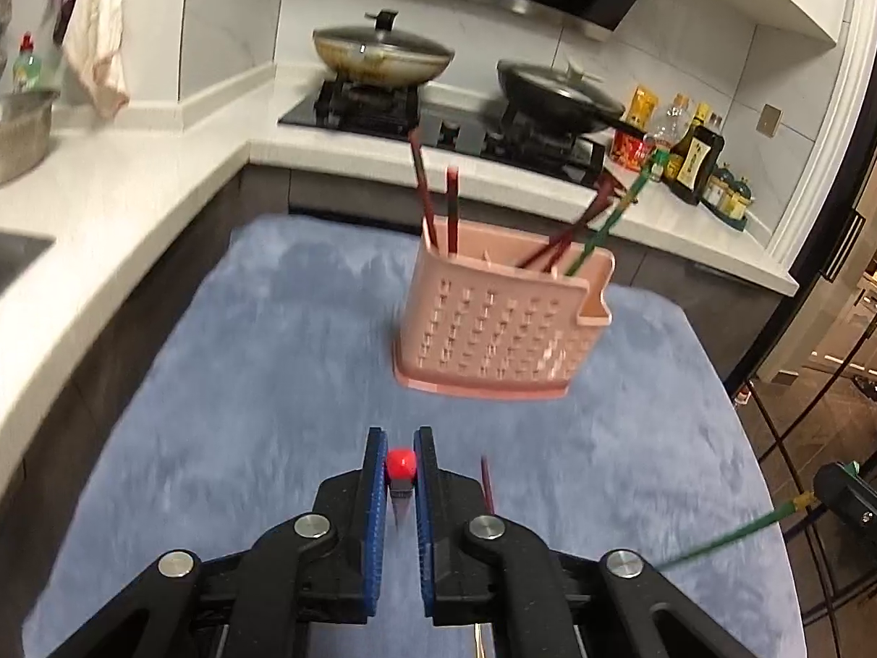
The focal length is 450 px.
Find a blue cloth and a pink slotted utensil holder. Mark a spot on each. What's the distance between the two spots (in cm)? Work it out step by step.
Blue cloth: pixel (260, 401), depth ~ 37.1 cm
Pink slotted utensil holder: pixel (489, 329), depth ~ 36.9 cm
Gap across the image ~ 20.7 cm
Depth gap = 37.1 - 36.9 = 0.2 cm
Straight-line distance = sqrt(gap across the image**2 + depth gap**2) = sqrt(20.7**2 + 0.2**2) = 20.7 cm
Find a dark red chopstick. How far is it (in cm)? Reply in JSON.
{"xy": [417, 142], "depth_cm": 33.8}
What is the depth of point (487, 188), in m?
0.733
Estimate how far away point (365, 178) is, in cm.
73.6
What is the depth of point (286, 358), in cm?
41.4
